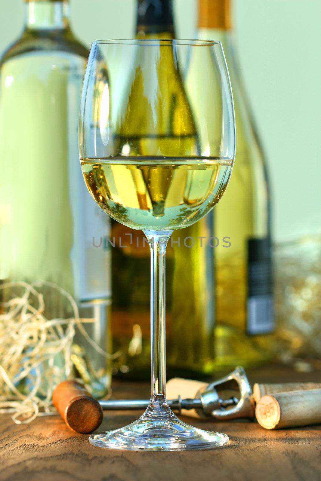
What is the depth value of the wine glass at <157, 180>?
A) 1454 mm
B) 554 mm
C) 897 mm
B
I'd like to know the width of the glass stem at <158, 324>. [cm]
0.7 cm
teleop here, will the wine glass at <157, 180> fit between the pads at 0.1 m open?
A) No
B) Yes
B
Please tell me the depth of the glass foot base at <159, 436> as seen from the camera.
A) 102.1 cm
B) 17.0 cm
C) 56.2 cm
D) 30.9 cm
C
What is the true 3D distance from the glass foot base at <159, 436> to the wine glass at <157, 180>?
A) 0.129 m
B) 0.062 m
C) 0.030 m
A
